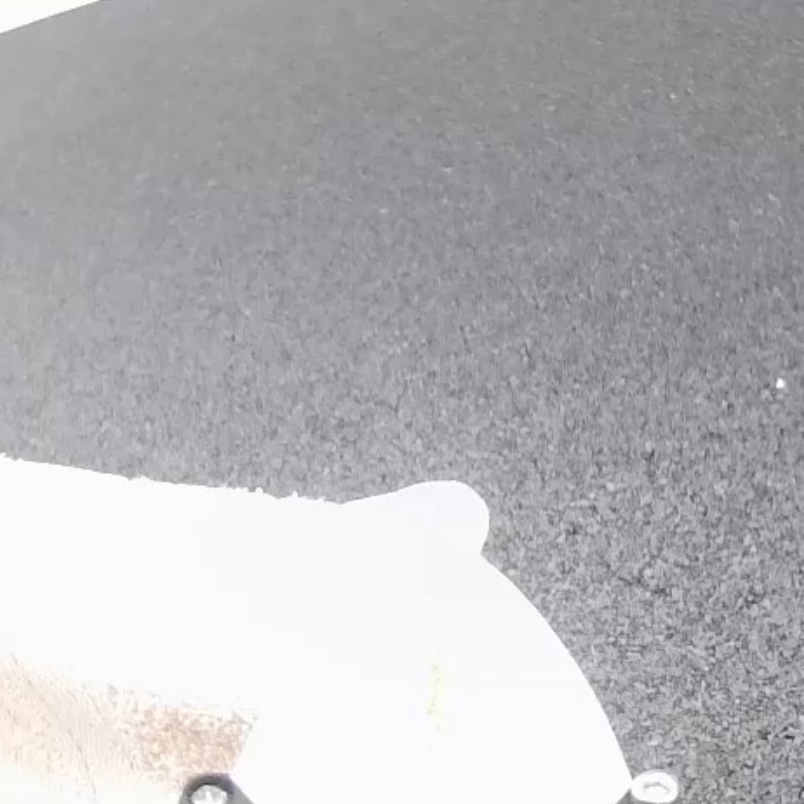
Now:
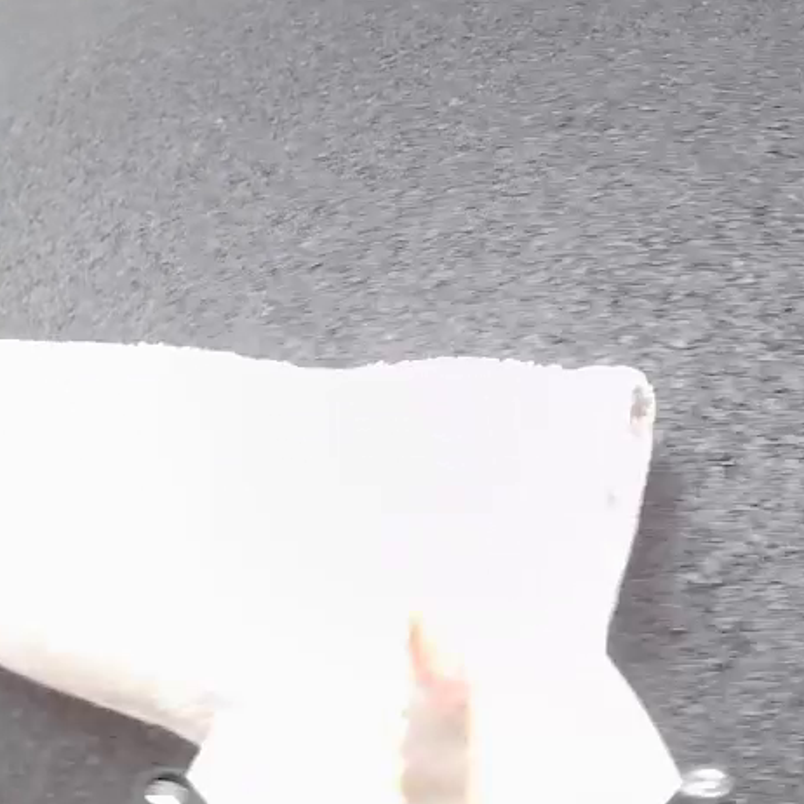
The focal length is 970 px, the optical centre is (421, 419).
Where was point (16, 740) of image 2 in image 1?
out of view
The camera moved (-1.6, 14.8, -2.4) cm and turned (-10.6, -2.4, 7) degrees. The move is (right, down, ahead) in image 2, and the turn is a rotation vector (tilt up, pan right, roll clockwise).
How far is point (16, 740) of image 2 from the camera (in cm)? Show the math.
Same point in image 1: out of view, so can't triangulate
Depth: about 24.3 cm
